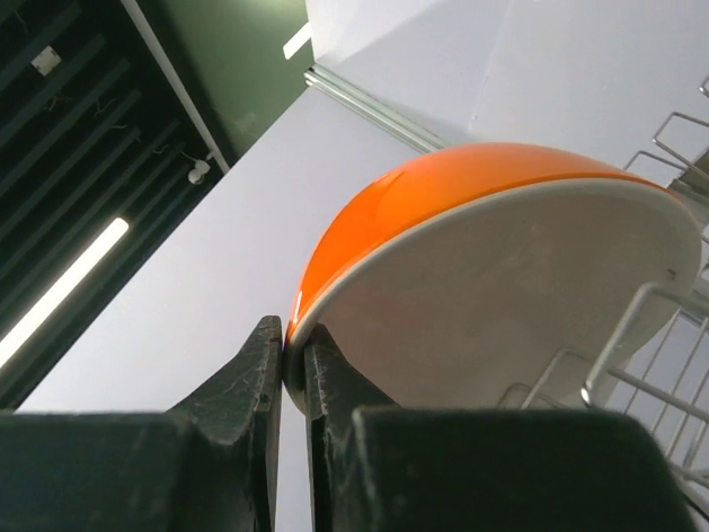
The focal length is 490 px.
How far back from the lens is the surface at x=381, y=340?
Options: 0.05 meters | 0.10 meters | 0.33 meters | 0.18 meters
0.18 meters
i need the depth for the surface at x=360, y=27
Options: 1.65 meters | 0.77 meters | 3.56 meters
0.77 meters
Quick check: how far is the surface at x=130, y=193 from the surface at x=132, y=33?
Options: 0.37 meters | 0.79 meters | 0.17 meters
0.79 meters
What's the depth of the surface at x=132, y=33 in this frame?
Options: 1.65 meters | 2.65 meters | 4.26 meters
1.65 meters
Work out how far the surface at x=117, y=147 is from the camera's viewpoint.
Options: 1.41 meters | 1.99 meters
1.99 meters
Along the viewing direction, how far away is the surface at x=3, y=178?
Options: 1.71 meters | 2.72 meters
1.71 meters
